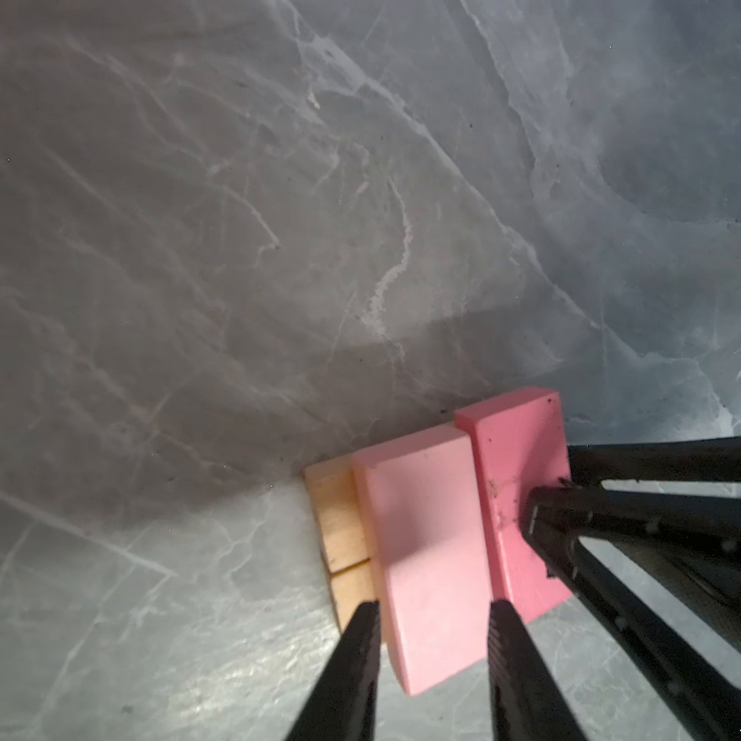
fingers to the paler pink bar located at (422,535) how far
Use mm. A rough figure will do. Approximately 22mm.
